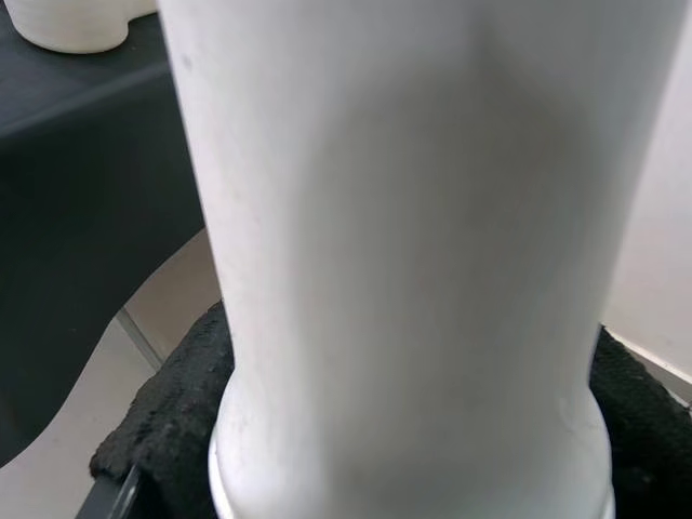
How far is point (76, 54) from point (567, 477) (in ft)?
0.94

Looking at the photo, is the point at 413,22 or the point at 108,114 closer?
the point at 413,22

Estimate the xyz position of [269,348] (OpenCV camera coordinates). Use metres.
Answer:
(-0.011, 0.012, 0.062)

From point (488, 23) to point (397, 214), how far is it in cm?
2.3

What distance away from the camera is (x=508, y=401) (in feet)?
0.20

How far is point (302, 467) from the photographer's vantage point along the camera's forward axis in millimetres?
61

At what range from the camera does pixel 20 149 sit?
0.19m

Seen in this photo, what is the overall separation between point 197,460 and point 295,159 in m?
0.04

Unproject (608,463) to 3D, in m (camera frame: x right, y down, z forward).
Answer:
(0.037, 0.029, 0.063)

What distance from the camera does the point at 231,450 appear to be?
2.42 inches

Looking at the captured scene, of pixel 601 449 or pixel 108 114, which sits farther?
pixel 108 114

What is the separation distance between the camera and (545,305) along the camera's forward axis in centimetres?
6.0

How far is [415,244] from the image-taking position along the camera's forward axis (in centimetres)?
5.4

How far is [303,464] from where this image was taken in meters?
0.06

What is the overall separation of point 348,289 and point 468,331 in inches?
0.66

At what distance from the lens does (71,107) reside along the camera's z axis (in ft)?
0.69

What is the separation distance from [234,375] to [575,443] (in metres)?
0.05

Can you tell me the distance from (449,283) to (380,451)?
1.02 inches

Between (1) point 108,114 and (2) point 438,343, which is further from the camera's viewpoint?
(1) point 108,114

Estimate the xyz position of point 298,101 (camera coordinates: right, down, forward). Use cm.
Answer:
(-0.6, -1.9, 5.2)

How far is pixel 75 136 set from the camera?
21.2 cm
